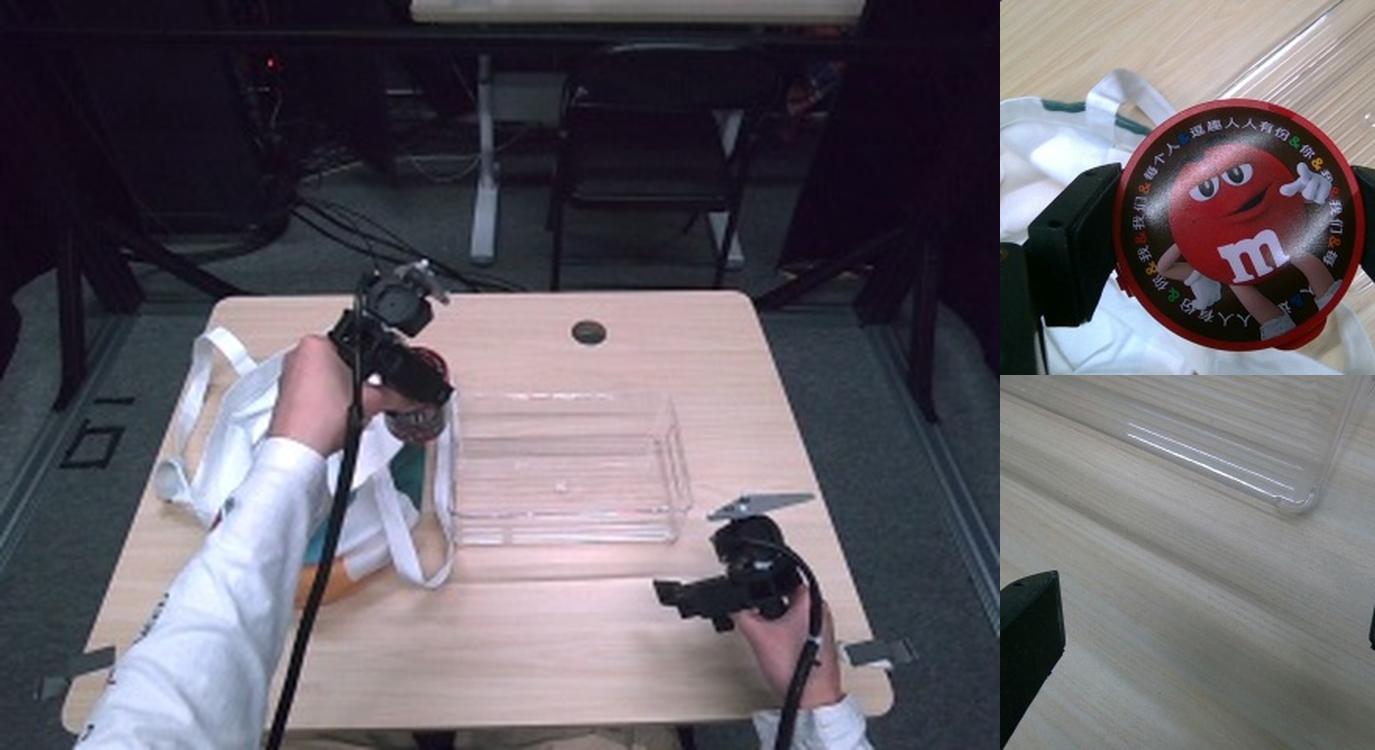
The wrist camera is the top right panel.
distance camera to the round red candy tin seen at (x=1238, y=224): 76 mm
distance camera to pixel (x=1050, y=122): 272 mm
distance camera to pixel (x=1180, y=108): 319 mm
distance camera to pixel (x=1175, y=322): 77 mm
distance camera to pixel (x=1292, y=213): 76 mm
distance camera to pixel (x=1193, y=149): 81 mm
